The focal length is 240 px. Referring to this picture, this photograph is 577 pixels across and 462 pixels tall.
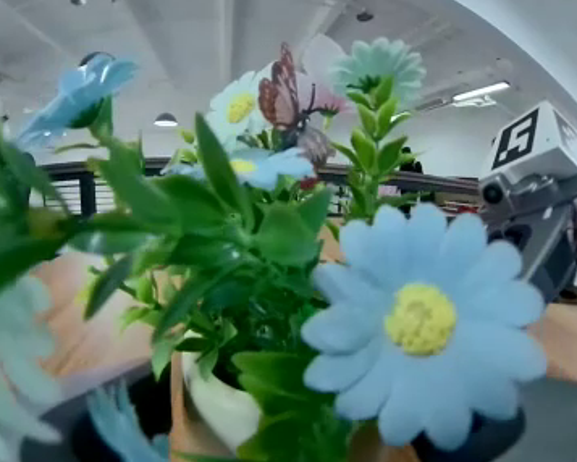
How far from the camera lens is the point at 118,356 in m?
0.167

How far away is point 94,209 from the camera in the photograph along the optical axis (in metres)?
0.877

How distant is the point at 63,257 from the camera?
36.7 cm

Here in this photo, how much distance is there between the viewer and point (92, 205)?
34.01 inches

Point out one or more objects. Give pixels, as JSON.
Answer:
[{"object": "pale pot", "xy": [219, 409]}]

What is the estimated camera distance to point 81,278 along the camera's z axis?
0.968 feet

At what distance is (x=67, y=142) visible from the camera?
13.074 ft
